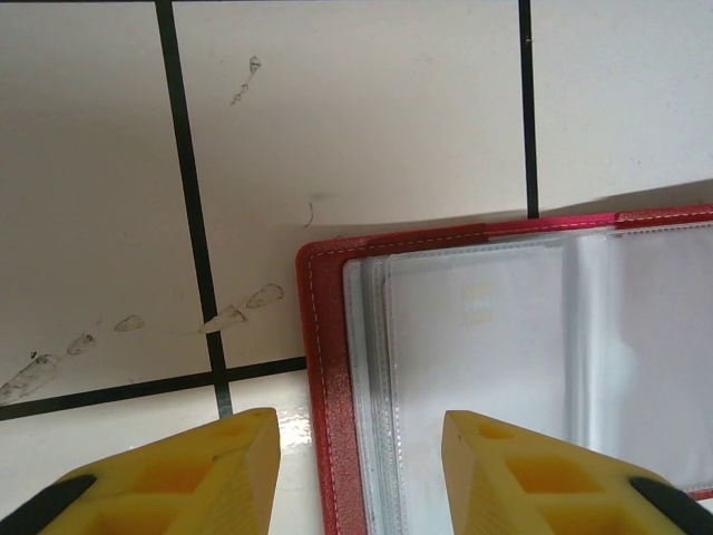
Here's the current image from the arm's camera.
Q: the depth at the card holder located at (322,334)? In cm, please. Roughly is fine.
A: ~12 cm.
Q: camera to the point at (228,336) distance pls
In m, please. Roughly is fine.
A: ~0.12 m.
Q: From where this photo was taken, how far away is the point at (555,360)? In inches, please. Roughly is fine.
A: ~5 in.
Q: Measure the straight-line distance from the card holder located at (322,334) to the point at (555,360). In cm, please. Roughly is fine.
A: ~7 cm.
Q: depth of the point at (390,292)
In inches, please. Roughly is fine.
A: ~5 in.
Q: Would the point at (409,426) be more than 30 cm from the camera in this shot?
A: No.
